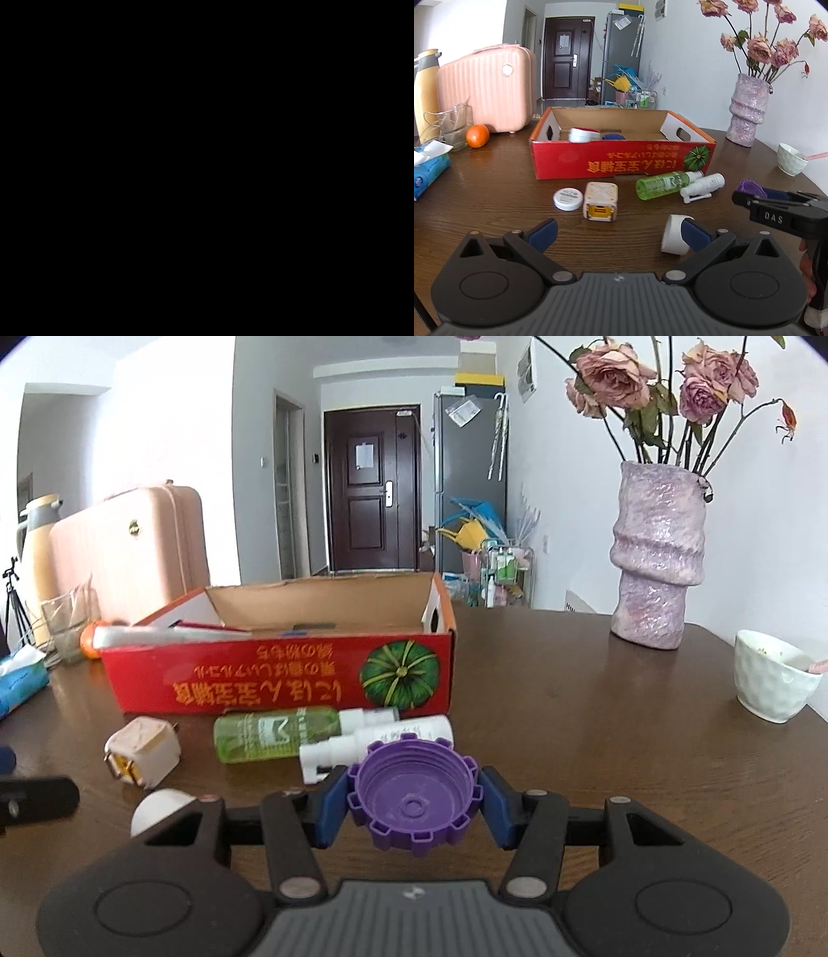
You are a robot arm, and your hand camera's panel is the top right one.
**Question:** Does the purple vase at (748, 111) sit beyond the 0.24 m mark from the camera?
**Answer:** Yes

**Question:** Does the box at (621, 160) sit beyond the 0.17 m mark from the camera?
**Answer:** Yes

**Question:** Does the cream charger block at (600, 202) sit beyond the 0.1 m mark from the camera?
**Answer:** Yes

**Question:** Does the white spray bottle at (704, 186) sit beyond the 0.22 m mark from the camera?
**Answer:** Yes

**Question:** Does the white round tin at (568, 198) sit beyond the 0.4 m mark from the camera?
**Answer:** No

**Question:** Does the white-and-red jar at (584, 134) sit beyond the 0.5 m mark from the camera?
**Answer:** No

